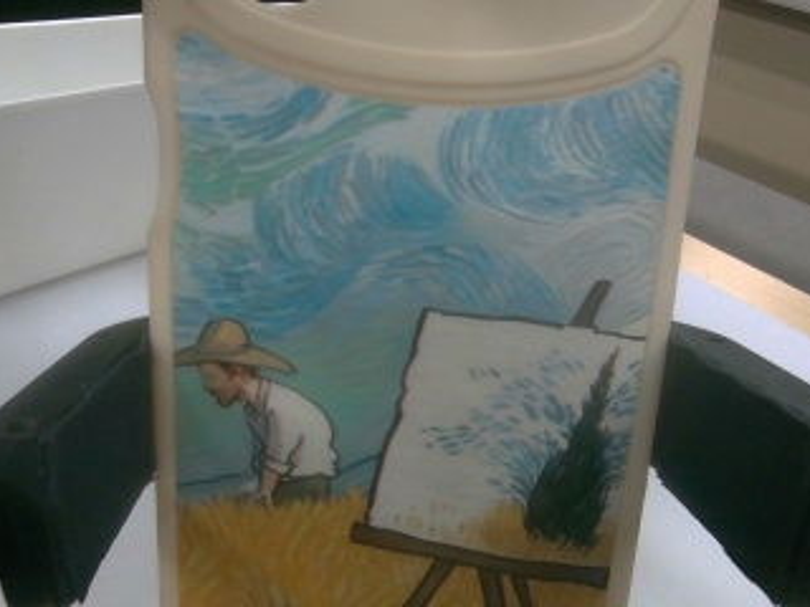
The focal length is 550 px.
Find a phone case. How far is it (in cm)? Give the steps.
Location: (429, 150)
Endpoints: (153, 303), (669, 303)
Size in the image = 669 − 153 = 516 px
Physical size ≈ 6.9 cm
Depth = focal length × physical size ÷ size in the image = 550 × 6.9 ÷ 516 = 7.4 cm
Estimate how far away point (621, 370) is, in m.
0.07
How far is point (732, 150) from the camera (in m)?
1.39
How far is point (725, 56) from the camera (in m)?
1.31
